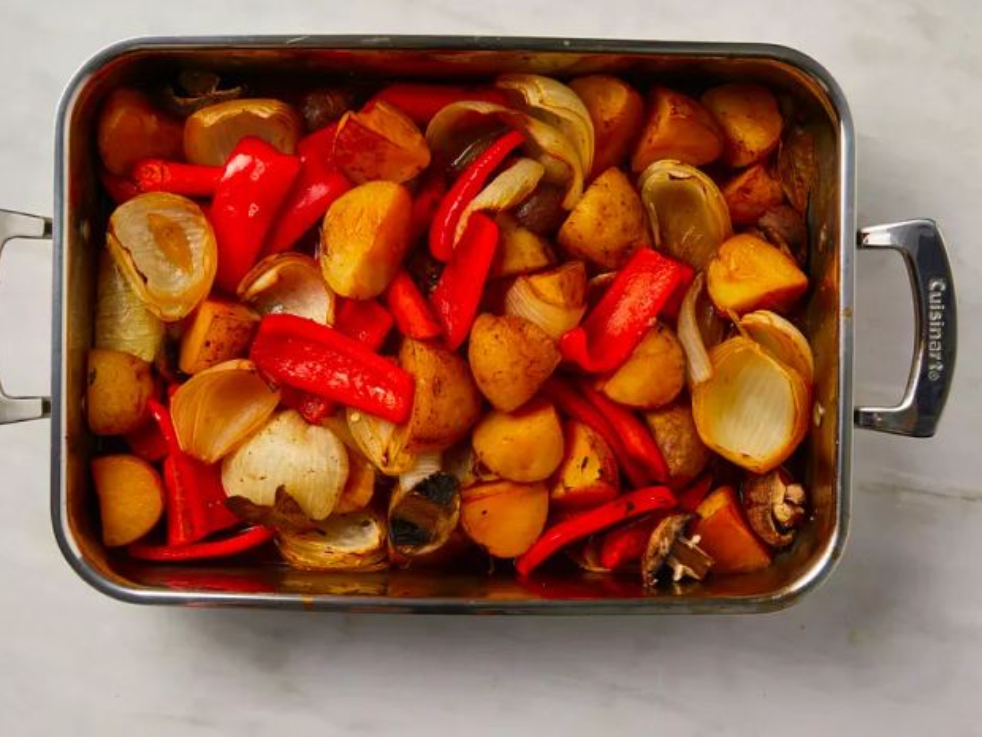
What's the physical length of the curved handle grip @ (925, 327)?
1. 158 millimeters
2. 105 millimeters
=> 2
What's the physical length of the red bell pepper strip @ (331, 366)?
1. 86 millimeters
2. 129 millimeters
=> 1
What's the physical length of the browned potato wedge @ (365, 238)?
1. 19 millimeters
2. 61 millimeters
3. 34 millimeters
4. 11 millimeters
=> 2
How wide is the onion wedge @ (751, 406) where the fingers would close on it?
1. 61 millimeters
2. 117 millimeters
=> 1
I'm curious how wide the red bell pepper strip @ (331, 366) is.
1. 67 millimeters
2. 135 millimeters
3. 16 millimeters
4. 33 millimeters
=> 4
I'm curious how wide the roasted mushroom cap @ (673, 552) is.
1. 33 millimeters
2. 68 millimeters
=> 1
